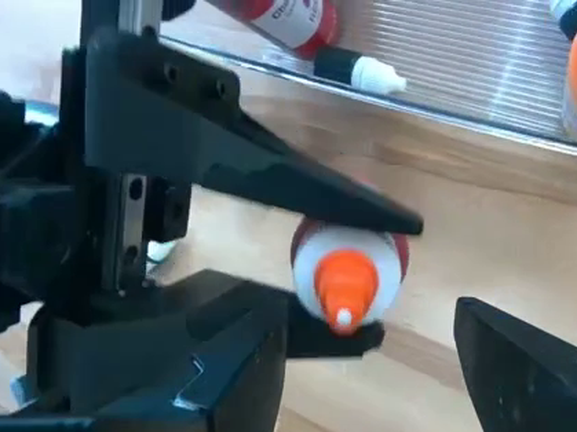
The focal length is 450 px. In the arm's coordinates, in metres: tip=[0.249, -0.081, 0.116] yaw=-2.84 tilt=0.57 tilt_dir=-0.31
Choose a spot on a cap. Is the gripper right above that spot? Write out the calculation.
Cap: pixel (347, 279)
Spot straight below the gripper: (381, 322)
Error right in the picture: about -0.005 m
Error up in the picture: about 0.011 m
Picture right, in the arm's axes = (cos(yaw), sin(yaw)) = (cos(-2.84), sin(-2.84)) = (-0.955, -0.297)
Picture up, in the arm's axes = (-sin(yaw), cos(yaw)) = (0.297, -0.955)
Move = error right * picture right + error up * picture up = -0.005 * (-0.955, -0.297) + 0.011 * (0.297, -0.955) = (0.008, -0.009) m
Target = tip + move = (0.249, -0.081) + (0.008, -0.009) = (0.257, -0.090) m
Distance to move = sqrt(0.008^2 + (-0.009)^2) = 0.012 m
Lined up (within 0.02 m)? 0.012 < 0.02, so yes
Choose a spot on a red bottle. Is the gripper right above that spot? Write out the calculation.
Red bottle: pixel (295, 21)
Spot straight below the gripper: (381, 322)
Error right in the picture: about -0.075 m
Error up in the picture: about 0.118 m
Picture right, in the arm's axes = (cos(yaw), sin(yaw)) = (cos(-2.84), sin(-2.84)) = (-0.955, -0.297)
Picture up, in the arm's axes = (-sin(yaw), cos(yaw)) = (0.297, -0.955)
Move = error right * picture right + error up * picture up = -0.075 * (-0.955, -0.297) + 0.118 * (0.297, -0.955) = (0.107, -0.090) m
Target = tip + move = (0.249, -0.081) + (0.107, -0.090) = (0.356, -0.171) m
Distance to move = sqrt(0.107^2 + (-0.090)^2) = 0.140 m
Lined up (within 0.02 m)? 0.140 >= 0.02, so no
